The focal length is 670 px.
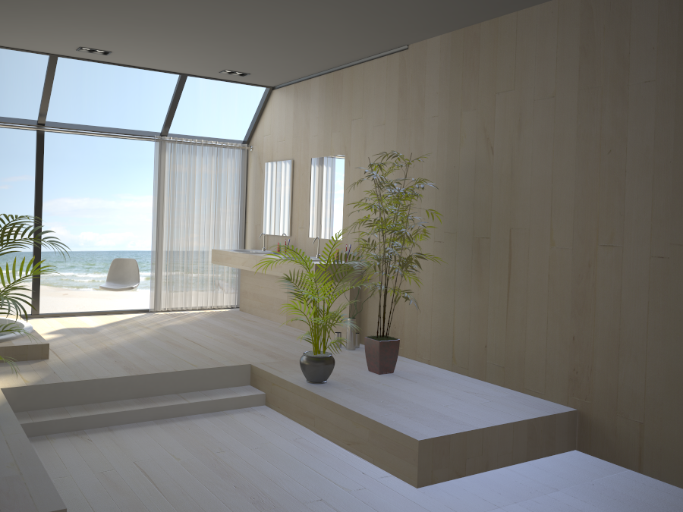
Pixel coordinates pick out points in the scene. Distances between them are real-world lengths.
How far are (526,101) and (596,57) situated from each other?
602mm

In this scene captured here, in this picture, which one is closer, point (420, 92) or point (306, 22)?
point (306, 22)

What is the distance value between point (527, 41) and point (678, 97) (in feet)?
4.12

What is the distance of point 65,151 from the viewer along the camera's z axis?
16.8 m

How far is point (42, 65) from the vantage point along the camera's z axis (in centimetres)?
1643

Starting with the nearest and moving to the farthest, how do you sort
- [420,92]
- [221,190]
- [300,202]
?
[420,92] → [300,202] → [221,190]

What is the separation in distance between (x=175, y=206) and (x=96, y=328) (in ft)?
6.15

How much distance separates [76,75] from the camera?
55.1 ft

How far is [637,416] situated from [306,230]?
405 centimetres

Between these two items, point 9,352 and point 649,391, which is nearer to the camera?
point 649,391

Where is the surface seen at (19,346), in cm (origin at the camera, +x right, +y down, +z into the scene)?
(-251, 70, 521)

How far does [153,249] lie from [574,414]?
516cm

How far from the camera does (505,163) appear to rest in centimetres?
497

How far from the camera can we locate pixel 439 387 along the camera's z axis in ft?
16.1

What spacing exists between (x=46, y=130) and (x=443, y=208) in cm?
449

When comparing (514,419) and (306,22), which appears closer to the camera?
(514,419)

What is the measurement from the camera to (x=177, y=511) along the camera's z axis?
3330mm

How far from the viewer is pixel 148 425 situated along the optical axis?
464cm

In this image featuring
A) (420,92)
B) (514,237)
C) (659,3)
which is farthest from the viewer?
(420,92)

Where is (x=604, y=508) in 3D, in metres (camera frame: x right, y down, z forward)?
(1.36, 1.31, 3.59)

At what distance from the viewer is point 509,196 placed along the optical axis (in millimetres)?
4947

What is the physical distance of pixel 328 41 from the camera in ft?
19.1

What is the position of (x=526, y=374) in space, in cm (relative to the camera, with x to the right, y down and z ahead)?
(131, 84, 484)
